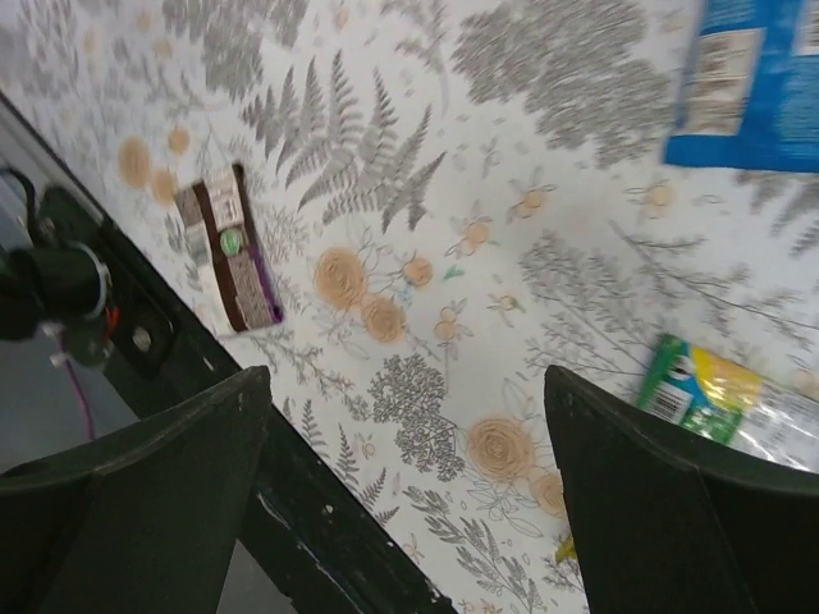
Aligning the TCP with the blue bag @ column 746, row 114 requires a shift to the right.
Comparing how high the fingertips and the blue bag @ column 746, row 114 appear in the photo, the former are lower.
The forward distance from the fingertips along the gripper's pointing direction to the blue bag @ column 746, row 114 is 11.7 cm.
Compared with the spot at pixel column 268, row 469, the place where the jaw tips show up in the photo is higher.
